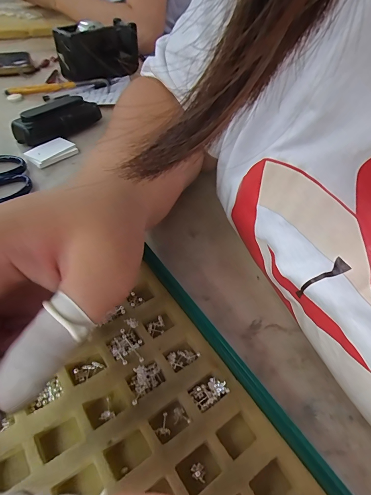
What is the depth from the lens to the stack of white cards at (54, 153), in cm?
33.8
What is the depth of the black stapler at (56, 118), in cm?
36.5
